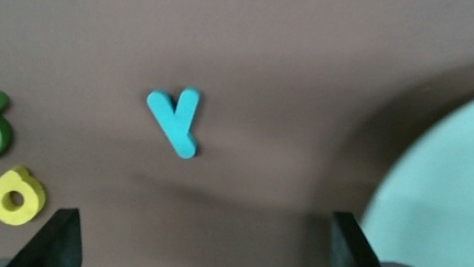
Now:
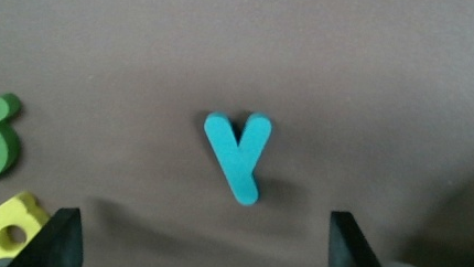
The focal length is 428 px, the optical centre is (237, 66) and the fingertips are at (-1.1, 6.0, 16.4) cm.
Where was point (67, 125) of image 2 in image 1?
[45, 111]
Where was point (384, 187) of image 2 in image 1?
[294, 136]
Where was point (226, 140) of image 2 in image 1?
[165, 111]
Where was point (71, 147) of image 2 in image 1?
[50, 127]
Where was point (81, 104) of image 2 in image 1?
[53, 93]
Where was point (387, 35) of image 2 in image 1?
[288, 16]
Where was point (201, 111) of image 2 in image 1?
[145, 90]
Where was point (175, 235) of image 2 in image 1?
[135, 187]
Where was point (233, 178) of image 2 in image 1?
[174, 139]
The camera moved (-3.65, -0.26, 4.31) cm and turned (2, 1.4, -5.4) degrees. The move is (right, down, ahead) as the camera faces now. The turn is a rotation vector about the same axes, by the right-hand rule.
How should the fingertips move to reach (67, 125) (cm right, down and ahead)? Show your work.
Same point in image 1: (45, 111)
Lens distortion: small
Corrected for the turn = (45, 111) rotated by (-2, -1.4, 5.4) degrees = (27, 108)
Shift in x = 27 - 67 = -40 px
Pixels from centre = 27 - 237 = -210 px
Depth = (focal length * move right - pixels from centre * move ahead) / shift = (428 * (-3.65) - (-210) * 4.31) / (-40) = (-1562.2 - (-905.1)) / (-40) = -657.1 / (-40) = 16.4 cm
Right of the camera = (x - centre x) * depth / focal length = (67 - 237) * 16.4 / 428 = -6.5 cm
Down from the camera = (y - centre y) * depth / focal length = (125 - 66) * 16.4 / 428 = 2.3 cm
Offset = (right, down, depth) - fingertips = (-6.5, 2.3, 16.4) - (-1.1, 6.0, 16.4) = (-5.4, -3.7, 0.0) cm
Is that point where the fingertips would close? no
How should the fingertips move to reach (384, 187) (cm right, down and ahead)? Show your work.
Same point in image 1: (294, 136)
Lens distortion: small
Corrected for the turn = (294, 136) rotated by (-2, -1.4, 5.4) degrees = (276, 156)
Shift in x = 276 - 384 = -108 px
Pixels from centre = 276 - 237 = 39 px
Depth = (focal length * move right - pixels from centre * move ahead) / shift = (428 * (-3.65) - 39 * 4.31) / (-108) = (-1562.2 - 168.09) / (-108) = -1730.29 / (-108) = 16.0 cm
Right of the camera = (x - centre x) * depth / focal length = (384 - 237) * 16.0 / 428 = 5.5 cm
Down from the camera = (y - centre y) * depth / focal length = (187 - 66) * 16.0 / 428 = 4.5 cm
Offset = (right, down, depth) - fingertips = (5.5, 4.5, 16.0) - (-1.1, 6.0, 16.4) = (6.6, -1.5, -0.4) cm
Is that point where the fingertips would close? no
